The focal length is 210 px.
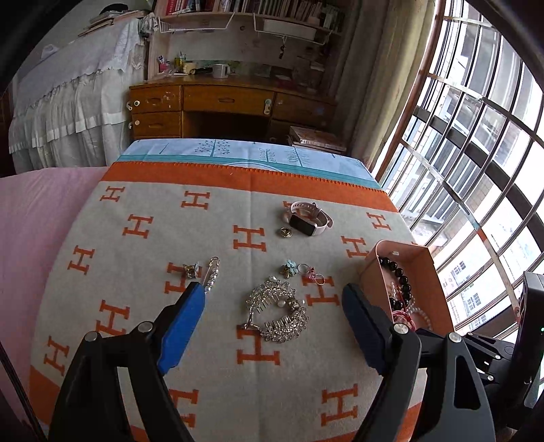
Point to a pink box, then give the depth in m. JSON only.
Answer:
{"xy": [423, 268], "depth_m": 0.282}

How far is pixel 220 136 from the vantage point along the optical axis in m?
1.255

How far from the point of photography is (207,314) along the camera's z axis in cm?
21.3

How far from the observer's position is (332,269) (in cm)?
28.5

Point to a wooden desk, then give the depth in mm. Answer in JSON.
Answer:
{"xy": [220, 105], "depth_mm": 948}

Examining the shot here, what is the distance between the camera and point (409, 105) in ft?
2.221

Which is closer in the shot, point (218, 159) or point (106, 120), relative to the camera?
point (218, 159)

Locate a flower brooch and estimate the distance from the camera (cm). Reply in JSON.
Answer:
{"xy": [288, 268], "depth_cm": 26.1}

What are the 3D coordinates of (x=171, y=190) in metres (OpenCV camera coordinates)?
(-0.175, -0.071, 0.336)

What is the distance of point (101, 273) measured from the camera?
0.207 metres

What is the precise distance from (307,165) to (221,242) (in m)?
0.308

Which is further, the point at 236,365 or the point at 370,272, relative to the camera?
the point at 370,272

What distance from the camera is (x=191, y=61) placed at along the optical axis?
1.071m

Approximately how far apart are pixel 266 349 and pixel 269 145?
47.7 cm

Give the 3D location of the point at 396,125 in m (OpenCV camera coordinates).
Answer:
(0.458, -0.384, 0.591)

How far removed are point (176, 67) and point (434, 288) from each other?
171.6cm

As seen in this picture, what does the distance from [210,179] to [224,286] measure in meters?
0.218

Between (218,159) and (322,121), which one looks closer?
(218,159)

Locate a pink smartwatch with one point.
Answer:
(307, 219)

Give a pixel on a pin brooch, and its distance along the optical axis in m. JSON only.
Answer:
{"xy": [210, 274], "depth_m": 0.246}

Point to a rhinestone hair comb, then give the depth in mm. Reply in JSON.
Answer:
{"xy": [277, 310], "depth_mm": 231}

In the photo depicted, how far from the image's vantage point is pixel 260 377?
0.176 meters

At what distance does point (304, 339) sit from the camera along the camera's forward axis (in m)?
0.212
